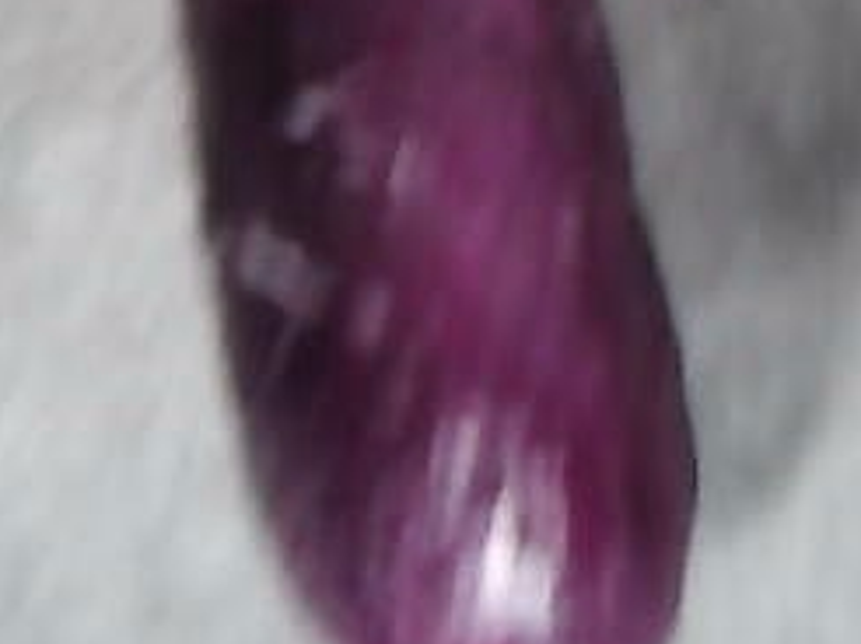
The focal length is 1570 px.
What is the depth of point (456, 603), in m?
0.113
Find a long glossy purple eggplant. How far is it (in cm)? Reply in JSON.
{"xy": [442, 292], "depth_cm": 12.9}
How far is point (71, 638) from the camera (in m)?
0.187
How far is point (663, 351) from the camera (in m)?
0.141
